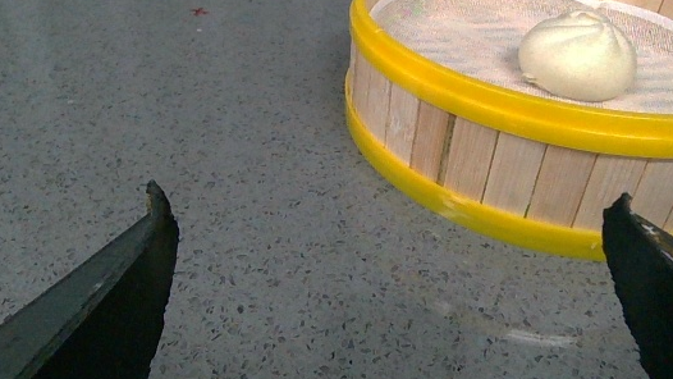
Operator: For someone standing in front of the camera and facing it, is the yellow-rimmed steamer basket at column 494, row 165 to their left or right?
Options: right | left
Robot: left
Operator: Would a person facing the camera need to reach to their right to get the bun?
Options: no | yes
Robot: no
